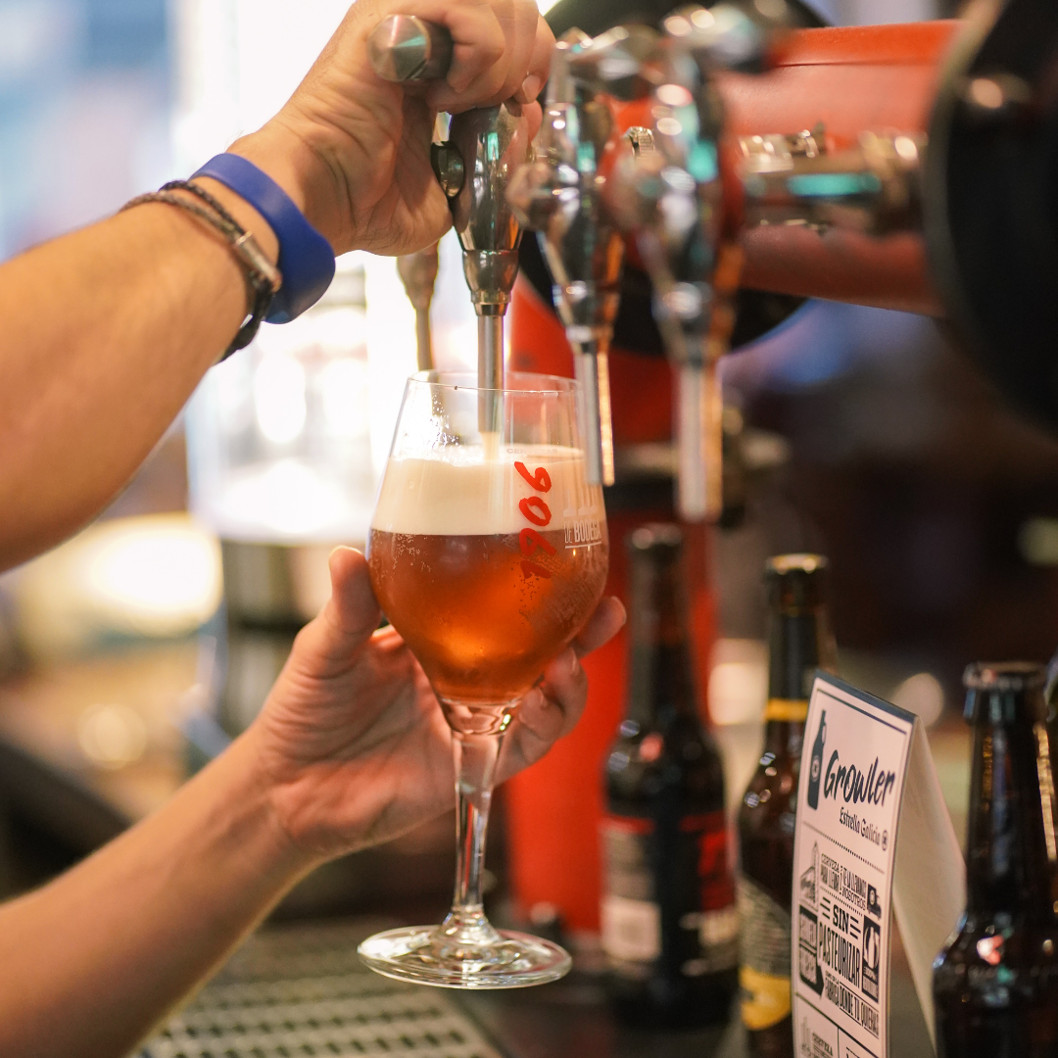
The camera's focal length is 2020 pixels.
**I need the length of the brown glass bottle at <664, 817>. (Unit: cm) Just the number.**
23.5

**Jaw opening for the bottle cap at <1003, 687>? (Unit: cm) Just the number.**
2.7

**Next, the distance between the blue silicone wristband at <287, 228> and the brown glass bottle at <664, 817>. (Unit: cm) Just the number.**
36.9

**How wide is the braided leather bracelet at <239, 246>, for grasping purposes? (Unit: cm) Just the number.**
0.9

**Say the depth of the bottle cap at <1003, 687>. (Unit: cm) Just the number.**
71.2

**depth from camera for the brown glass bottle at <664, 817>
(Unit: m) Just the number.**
0.957

